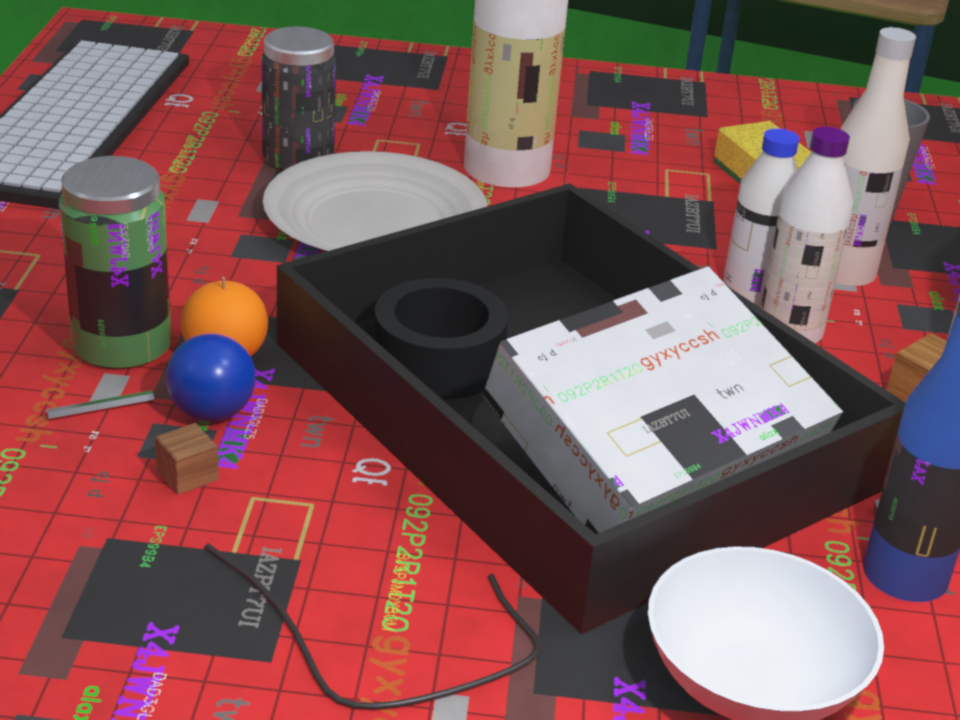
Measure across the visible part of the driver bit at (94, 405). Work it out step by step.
Actual size ~ 8.1 cm
Opposite edges: (46, 415), (153, 395)
Apparent size = sqrt((153 - 46)**2 + (415 - 395)**2) = 109 px
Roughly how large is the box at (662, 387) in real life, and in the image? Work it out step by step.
Actual size ~ 21.0 cm
Opposite edges: (523, 448), (775, 339)
Apparent size = sqrt((775 - 523)**2 + (448 - 339)**2) = 275 px
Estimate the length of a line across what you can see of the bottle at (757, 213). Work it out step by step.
Actual size ~ 3.7 cm
Opposite edges: (736, 208), (777, 219)
Apparent size = sqrt((777 - 736)**2 + (219 - 208)**2) = 42 px
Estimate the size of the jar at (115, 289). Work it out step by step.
Actual size ~ 16.6 cm
Opposite edges: (109, 156), (120, 368)
Apparent size = sqrt((120 - 109)**2 + (368 - 156)**2) = 212 px
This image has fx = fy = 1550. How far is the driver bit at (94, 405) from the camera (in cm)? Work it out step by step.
Depth = focal length * actual size / apparent size = 1550 * 8.1 / 109 = 115.2 cm
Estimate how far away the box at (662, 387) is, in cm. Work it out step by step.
Depth = focal length * actual size / apparent size = 1550 * 21.0 / 275 = 118.4 cm
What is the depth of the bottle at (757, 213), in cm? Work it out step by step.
Depth = focal length * actual size / apparent size = 1550 * 3.7 / 42 = 136.5 cm
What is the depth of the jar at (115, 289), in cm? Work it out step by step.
Depth = focal length * actual size / apparent size = 1550 * 16.6 / 212 = 121.4 cm
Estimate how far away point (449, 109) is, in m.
1.68
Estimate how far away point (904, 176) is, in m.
1.49
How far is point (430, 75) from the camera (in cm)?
175.3
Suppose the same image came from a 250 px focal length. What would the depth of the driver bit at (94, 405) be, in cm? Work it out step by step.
Depth = focal length * actual size / apparent size = 250 * 8.1 / 109 = 18.6 cm
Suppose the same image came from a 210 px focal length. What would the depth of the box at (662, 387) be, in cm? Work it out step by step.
Depth = focal length * actual size / apparent size = 210 * 21.0 / 275 = 16.0 cm
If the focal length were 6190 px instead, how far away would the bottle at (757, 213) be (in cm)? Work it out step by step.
Depth = focal length * actual size / apparent size = 6190 * 3.7 / 42 = 545.3 cm
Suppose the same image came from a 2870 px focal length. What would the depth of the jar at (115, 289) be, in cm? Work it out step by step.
Depth = focal length * actual size / apparent size = 2870 * 16.6 / 212 = 224.7 cm
